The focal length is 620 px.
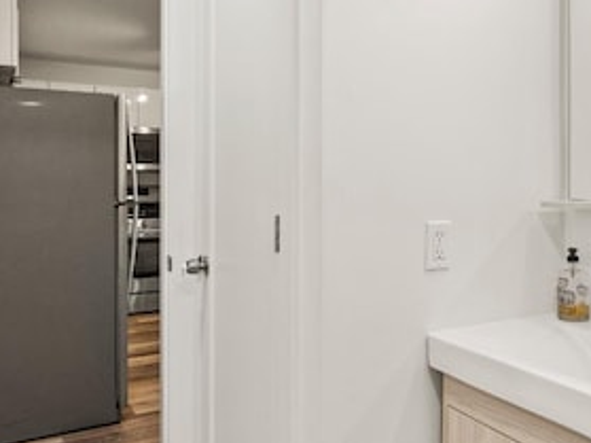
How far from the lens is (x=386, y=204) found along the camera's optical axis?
1425 millimetres

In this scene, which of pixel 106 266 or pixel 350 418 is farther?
pixel 106 266

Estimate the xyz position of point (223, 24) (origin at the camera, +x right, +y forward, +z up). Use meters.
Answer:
(-0.23, 2.05, 0.65)

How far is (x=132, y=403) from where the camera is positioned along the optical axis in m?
3.73

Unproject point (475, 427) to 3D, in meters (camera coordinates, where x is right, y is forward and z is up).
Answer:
(0.40, 1.38, -0.45)

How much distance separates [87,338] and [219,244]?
4.83ft

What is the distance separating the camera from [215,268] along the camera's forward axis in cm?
218

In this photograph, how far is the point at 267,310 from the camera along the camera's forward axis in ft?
5.64

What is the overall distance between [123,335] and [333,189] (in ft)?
7.66

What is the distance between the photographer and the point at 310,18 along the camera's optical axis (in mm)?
1368

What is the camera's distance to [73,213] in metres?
3.21

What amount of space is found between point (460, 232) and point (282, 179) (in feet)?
1.52

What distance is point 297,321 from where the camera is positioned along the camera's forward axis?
4.84ft

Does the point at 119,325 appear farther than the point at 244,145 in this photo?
Yes

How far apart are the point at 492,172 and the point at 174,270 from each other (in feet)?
4.19

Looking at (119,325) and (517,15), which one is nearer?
(517,15)

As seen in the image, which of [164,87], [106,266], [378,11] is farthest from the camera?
[106,266]

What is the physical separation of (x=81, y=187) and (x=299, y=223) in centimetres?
205

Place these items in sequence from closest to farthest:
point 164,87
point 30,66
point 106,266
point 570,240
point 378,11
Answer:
point 378,11, point 570,240, point 164,87, point 106,266, point 30,66

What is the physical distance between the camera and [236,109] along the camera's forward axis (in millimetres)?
1942

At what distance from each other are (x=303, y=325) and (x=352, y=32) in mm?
666

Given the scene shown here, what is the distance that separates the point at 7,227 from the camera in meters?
3.12

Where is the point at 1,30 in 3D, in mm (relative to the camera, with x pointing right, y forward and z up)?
(-1368, 3121, 916)
